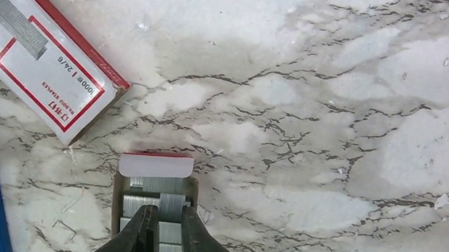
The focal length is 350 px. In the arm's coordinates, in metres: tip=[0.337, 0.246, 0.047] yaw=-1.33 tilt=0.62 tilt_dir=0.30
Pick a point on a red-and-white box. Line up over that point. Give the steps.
Red-and-white box: at (14, 30)
Where the gripper would land: (173, 196)
Error right in the image ≈ -0.065 m
Error up in the image ≈ 0.077 m
Image right, in the arm's axes = (cos(yaw), sin(yaw)) = (cos(-1.33), sin(-1.33)) = (0.238, -0.971)
Image up, in the arm's axes = (-sin(yaw), cos(yaw)) = (0.971, 0.238)
Move = error right × image right + error up × image up = -0.065 × (0.238, -0.971) + 0.077 × (0.971, 0.238) = (0.059, 0.081) m
Target = tip + move = (0.337, 0.246) + (0.059, 0.081) = (0.396, 0.327) m
Distance to move = √(0.059² + 0.081²) = 0.100 m
Lined up to begin with (within 0.02 m)? 0.100 ≥ 0.02, so no
